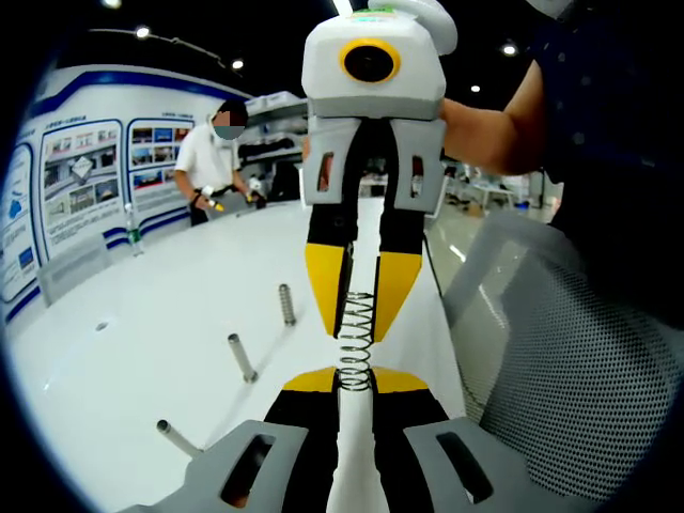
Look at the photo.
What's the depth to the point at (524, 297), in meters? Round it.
0.2
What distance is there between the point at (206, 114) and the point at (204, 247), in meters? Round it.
2.6
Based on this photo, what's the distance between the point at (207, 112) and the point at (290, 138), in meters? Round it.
1.3
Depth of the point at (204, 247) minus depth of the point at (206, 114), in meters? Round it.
-1.3
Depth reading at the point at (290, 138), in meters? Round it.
2.0
